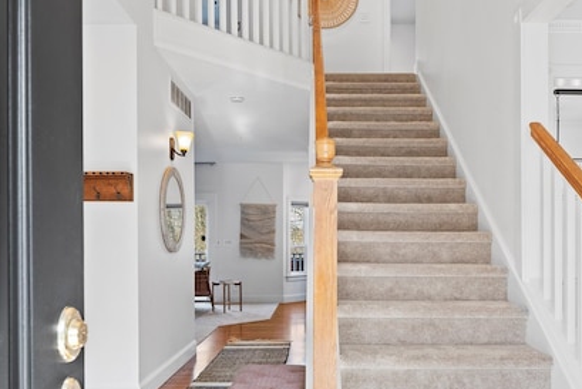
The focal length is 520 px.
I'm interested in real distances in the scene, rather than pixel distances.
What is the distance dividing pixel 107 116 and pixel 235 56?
1.32m

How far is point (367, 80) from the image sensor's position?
5940mm

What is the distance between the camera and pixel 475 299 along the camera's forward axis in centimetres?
300

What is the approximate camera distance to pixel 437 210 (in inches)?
142

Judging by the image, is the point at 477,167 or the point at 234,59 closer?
the point at 477,167

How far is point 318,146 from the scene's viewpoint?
85.0 inches

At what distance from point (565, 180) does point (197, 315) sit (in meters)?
6.31

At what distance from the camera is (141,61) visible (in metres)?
3.79

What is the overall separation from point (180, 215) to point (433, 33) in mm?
2969

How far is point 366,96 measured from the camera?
5266 millimetres

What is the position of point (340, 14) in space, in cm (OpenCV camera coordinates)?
(72, -253, 752)

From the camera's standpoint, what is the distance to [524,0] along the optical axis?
2.77 m

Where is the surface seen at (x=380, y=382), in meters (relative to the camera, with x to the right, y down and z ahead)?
(0.44, 0.92, 2.48)

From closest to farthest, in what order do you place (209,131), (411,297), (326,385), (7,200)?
(7,200)
(326,385)
(411,297)
(209,131)

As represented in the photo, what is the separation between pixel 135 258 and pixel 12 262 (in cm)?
324

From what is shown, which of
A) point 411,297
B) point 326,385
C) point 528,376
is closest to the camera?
point 326,385

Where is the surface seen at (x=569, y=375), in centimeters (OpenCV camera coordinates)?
(128, 83, 229)

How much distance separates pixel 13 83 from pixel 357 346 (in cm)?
246

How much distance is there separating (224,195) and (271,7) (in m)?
4.69

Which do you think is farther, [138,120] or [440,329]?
[138,120]

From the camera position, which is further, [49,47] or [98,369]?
[98,369]

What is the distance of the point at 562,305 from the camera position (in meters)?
2.60

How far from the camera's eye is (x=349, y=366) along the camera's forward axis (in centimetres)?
248
